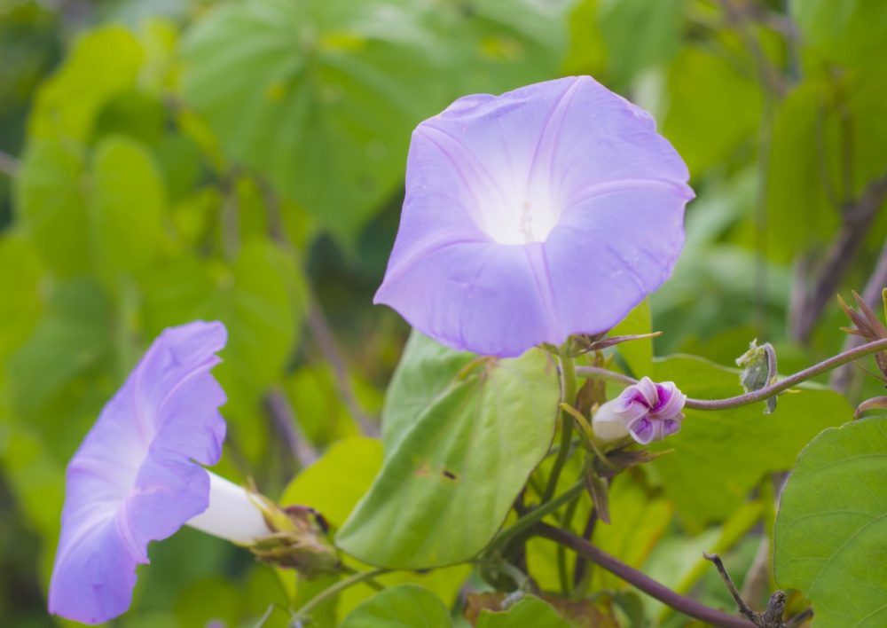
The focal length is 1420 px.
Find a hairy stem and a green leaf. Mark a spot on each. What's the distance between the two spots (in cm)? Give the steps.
Hairy stem: at (565, 422), depth: about 31.9 cm
Green leaf: at (452, 456), depth: about 33.1 cm
Offset in the image plane: about 2.7 cm
Depth offset = 33.1 - 31.9 = 1.2 cm
Total distance = sqrt(offset in the image plane^2 + depth offset^2) = sqrt(2.7^2 + 1.2^2) = 3.0 cm
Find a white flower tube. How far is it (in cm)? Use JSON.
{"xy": [231, 514], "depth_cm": 34.9}
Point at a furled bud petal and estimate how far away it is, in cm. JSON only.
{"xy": [641, 412], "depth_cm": 29.6}
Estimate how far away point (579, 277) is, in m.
0.279
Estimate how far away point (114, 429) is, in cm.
35.9
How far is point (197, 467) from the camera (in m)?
0.307
